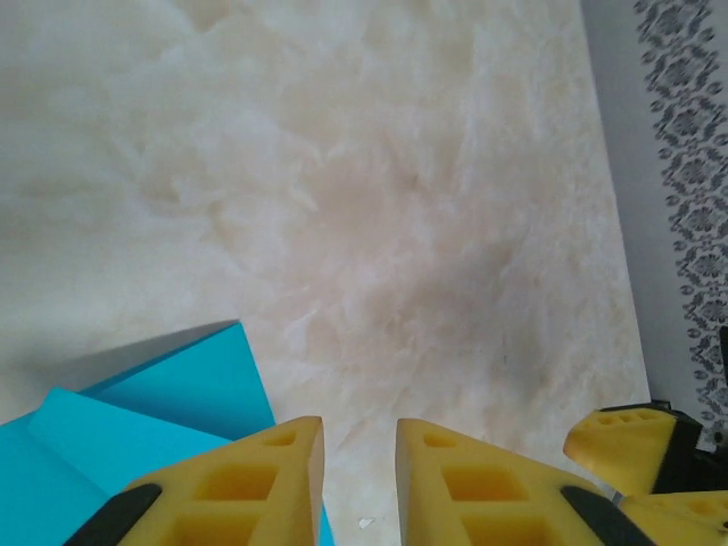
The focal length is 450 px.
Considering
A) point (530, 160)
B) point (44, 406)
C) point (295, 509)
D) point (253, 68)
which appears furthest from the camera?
point (530, 160)

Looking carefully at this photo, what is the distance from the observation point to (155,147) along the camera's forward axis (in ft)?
0.560

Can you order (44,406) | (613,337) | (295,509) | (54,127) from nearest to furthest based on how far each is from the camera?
1. (295,509)
2. (44,406)
3. (54,127)
4. (613,337)

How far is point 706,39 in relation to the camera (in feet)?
1.649

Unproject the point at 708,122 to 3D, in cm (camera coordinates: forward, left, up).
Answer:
(51.8, -41.2, 18.1)

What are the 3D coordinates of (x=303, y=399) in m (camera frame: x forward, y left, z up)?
(0.208, 0.025, -0.057)

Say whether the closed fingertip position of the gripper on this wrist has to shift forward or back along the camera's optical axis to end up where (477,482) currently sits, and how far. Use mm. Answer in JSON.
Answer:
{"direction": "back", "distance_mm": 22}

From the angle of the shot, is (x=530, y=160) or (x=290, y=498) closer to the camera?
(x=290, y=498)

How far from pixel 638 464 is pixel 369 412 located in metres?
0.163

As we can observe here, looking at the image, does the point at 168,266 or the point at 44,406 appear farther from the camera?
the point at 168,266

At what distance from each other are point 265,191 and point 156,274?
6.2 cm

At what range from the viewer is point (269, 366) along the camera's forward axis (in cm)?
19.7

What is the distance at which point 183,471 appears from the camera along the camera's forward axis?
68mm

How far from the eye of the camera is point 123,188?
0.162m

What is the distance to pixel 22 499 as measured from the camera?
13.5 centimetres

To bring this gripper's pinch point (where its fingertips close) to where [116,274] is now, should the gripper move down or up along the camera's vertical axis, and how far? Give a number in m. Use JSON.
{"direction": "up", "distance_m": 0.035}

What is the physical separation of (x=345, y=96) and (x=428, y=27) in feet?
0.349

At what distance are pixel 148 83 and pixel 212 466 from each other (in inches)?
6.13

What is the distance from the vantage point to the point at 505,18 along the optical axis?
381 millimetres

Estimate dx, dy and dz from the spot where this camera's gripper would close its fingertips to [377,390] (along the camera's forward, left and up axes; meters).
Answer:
(0.148, -0.010, -0.027)

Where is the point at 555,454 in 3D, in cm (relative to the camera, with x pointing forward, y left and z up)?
(38.0, -17.0, -15.2)

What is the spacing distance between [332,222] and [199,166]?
0.237ft

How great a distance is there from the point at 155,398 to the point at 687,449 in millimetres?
284

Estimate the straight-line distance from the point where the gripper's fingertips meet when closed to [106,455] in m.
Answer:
0.087

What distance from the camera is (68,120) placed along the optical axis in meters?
0.151

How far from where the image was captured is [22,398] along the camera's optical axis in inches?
5.39
